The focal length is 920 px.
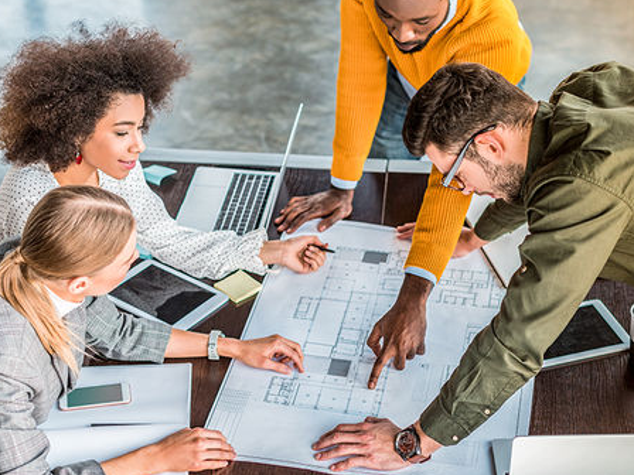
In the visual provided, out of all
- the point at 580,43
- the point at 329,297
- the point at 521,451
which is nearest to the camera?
the point at 521,451

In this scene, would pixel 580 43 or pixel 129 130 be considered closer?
pixel 129 130

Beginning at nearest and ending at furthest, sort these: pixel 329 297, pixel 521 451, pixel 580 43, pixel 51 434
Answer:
pixel 521 451 → pixel 51 434 → pixel 329 297 → pixel 580 43

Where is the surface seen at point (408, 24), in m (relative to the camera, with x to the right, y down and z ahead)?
(0.19, -0.45, 1.95)

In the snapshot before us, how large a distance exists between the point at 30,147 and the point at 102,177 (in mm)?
183

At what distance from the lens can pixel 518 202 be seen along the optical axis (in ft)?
6.07

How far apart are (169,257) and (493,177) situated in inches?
32.7

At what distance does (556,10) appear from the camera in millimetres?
5698

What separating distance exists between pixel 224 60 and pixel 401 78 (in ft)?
9.34

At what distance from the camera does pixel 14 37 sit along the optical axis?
17.9 feet

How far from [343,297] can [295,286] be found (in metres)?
0.12

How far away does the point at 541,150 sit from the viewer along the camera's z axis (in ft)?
5.41

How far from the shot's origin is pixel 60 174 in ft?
6.97

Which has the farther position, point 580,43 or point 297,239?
point 580,43

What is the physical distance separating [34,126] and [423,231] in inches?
36.2

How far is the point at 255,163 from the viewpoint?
8.47 feet

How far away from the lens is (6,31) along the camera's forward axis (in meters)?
5.52

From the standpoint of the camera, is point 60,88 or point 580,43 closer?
point 60,88

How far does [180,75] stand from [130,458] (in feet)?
3.65

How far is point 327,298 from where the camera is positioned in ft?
6.70

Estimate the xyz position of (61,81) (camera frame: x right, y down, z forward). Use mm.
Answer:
(-580, -355, 2078)

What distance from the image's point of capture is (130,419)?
171 centimetres

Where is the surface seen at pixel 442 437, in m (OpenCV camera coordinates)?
(0.22, 0.35, 1.58)
